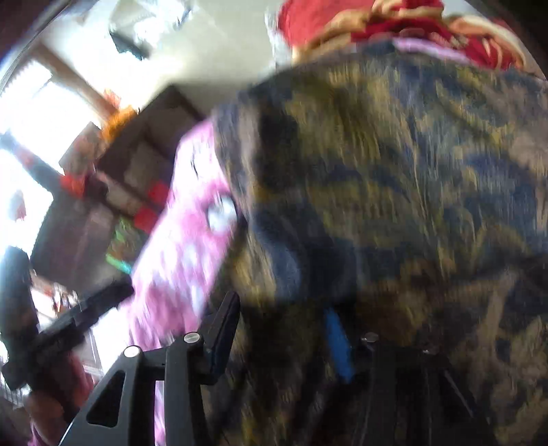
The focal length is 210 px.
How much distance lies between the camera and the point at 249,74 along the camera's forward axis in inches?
38.23

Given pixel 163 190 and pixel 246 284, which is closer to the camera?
pixel 246 284

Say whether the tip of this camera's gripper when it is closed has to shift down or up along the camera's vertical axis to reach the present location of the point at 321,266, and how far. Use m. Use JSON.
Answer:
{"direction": "up", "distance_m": 0.023}

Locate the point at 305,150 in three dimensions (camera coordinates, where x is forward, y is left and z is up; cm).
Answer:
(13.4, -2.0, 6.3)

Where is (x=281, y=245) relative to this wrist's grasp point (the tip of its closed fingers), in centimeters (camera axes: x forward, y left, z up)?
(-0.2, -0.2, 3.5)

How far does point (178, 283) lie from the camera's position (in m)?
0.18

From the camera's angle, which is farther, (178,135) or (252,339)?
(178,135)

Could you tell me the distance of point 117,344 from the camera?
0.20 m

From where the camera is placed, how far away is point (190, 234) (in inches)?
7.67

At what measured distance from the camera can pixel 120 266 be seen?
1.47 metres

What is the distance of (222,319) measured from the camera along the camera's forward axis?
94mm

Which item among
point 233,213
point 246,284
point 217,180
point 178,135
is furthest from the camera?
point 178,135

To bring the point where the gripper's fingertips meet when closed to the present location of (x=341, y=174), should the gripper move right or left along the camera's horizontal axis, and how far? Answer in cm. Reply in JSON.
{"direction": "right", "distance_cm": 4.0}

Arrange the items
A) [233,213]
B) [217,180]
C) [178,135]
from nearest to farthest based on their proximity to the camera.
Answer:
1. [233,213]
2. [217,180]
3. [178,135]

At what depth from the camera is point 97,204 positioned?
1.52 m

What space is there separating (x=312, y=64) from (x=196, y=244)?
0.645 feet

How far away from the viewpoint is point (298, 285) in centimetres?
12.0

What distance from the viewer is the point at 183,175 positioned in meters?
0.30

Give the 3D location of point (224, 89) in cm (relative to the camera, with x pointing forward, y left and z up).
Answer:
(110.5, 34.0, 102.8)

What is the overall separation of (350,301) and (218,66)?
4.745 ft

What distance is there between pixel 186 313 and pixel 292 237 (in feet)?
0.39

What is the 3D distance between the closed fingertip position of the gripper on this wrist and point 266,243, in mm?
37

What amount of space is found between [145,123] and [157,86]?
413 mm

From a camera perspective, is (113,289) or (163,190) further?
(163,190)

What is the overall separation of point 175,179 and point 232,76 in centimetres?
115.6

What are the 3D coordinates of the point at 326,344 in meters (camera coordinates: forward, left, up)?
(0.103, -0.027, -0.054)

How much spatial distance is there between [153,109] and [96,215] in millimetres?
1245
